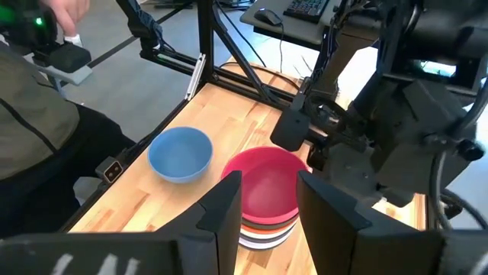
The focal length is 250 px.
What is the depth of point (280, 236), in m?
0.429
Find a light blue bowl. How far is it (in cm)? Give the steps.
Position in the image: (180, 148)
Endpoints: (148, 155), (211, 155)
Span in the image = 211 − 148 = 63 px
True span ≈ 14.9 cm
Depth = focal length × true span ÷ span in the image = 250 × 14.9 ÷ 63 = 59.1 cm
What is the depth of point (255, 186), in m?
0.438
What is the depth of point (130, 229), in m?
0.534
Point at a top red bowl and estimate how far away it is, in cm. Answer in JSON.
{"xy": [268, 165], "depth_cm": 45.4}
